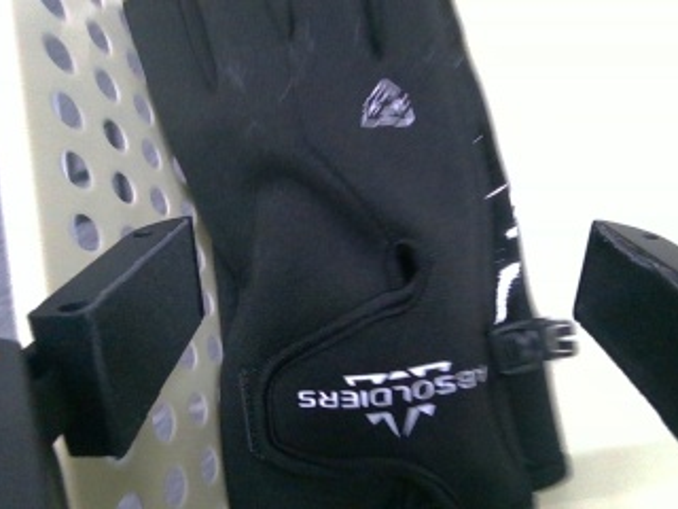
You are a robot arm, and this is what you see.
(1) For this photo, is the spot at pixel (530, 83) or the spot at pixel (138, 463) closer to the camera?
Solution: The spot at pixel (138, 463).
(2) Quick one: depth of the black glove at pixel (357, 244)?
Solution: 12.3 centimeters.
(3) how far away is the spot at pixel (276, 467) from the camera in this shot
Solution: 11.9 centimeters.
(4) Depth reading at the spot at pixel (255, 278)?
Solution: 12.8 centimeters.
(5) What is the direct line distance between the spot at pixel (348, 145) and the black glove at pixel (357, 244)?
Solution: 2.8 centimeters.
